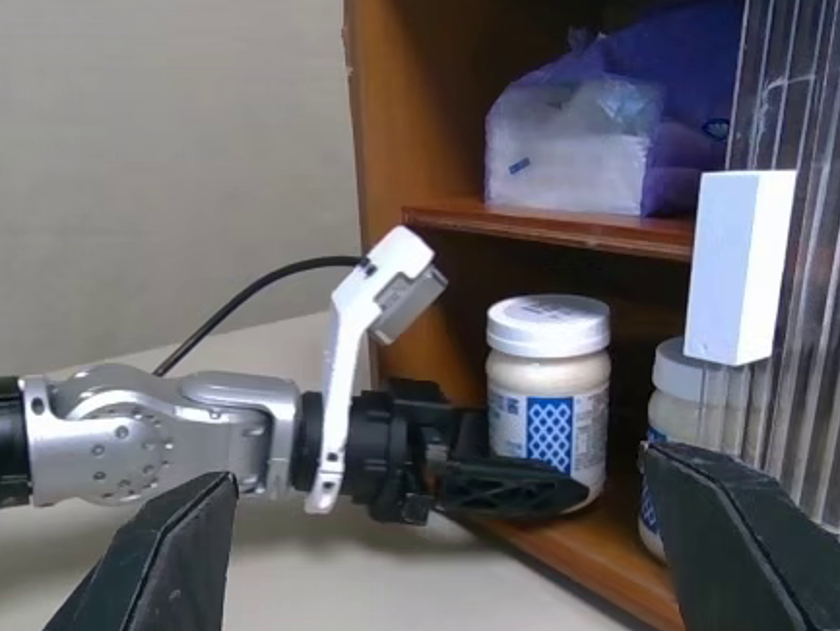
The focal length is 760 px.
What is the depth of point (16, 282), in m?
0.824
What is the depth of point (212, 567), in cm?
10.0
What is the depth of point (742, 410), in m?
0.237
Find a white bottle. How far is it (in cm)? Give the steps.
Position in the image: (549, 367)
Edges: (489, 401), (606, 401)
Span in the image = 606 − 489 = 117 px
Real span ≈ 4.8 cm
Depth = focal length × real span / span in the image = 760 × 4.8 / 117 = 31.2 cm
